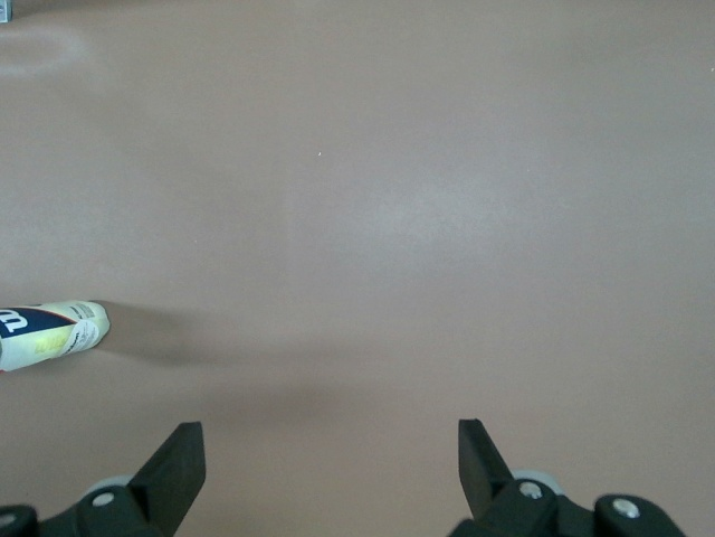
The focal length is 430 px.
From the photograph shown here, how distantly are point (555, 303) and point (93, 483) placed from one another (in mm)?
753

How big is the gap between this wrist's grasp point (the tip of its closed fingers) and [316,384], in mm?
501

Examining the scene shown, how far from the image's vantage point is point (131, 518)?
0.096 meters

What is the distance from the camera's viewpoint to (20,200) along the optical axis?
0.648 metres

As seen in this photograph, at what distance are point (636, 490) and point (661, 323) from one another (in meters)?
0.255

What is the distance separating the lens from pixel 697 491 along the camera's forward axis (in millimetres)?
646

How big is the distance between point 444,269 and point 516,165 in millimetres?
189

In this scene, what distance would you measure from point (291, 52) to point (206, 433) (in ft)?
1.930

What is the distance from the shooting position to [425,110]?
643 millimetres

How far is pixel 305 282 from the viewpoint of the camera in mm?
647

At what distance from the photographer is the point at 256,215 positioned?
647 mm

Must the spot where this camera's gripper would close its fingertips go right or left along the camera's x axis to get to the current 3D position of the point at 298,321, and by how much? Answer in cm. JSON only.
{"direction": "left", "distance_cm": 8.1}

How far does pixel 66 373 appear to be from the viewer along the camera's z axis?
0.653 metres

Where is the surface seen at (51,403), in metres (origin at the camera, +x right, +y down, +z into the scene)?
(-0.471, 0.203, 0.654)

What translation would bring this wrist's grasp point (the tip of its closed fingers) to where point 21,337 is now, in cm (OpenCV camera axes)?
(-36.9, 1.5, 31.6)

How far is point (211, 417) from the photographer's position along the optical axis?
65.1 cm

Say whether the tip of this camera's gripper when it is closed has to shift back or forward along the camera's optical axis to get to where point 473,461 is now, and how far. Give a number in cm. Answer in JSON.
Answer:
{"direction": "back", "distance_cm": 3.5}

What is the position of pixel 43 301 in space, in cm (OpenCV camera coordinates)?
(-48.1, 4.7, 65.0)

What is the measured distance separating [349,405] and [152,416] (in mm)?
299

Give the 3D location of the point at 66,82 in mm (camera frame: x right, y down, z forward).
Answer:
(-444, -284, 647)

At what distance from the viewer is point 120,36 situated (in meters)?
0.646

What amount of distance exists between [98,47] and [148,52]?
7.5 cm
